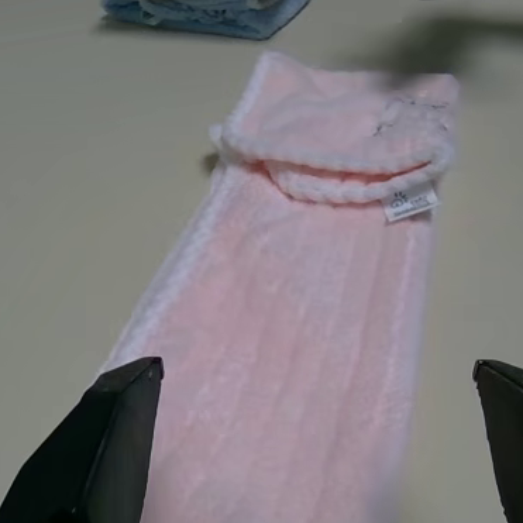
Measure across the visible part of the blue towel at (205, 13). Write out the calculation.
Actual size ~ 16.5 cm
Edge pixels: (118, 20), (304, 6)
Apparent size = sqrt((304 - 118)**2 + (20 - 6)**2) = 187 px
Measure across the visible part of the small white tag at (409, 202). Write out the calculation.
Actual size ~ 2.8 cm
Edge pixels: (384, 210), (435, 194)
Apparent size = sqrt((435 - 384)**2 + (210 - 194)**2) = 53 px
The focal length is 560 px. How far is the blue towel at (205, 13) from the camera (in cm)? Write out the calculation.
Depth = focal length * actual size / apparent size = 560 * 16.5 / 187 = 49.4 cm
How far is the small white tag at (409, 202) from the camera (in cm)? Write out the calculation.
Depth = focal length * actual size / apparent size = 560 * 2.8 / 53 = 29.6 cm
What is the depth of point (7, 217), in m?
0.306
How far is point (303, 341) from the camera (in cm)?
22.7
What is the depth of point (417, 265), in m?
0.257
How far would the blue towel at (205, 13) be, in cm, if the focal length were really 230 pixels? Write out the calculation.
Depth = focal length * actual size / apparent size = 230 * 16.5 / 187 = 20.3 cm
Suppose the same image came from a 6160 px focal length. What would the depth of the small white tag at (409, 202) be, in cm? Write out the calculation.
Depth = focal length * actual size / apparent size = 6160 * 2.8 / 53 = 325.4 cm
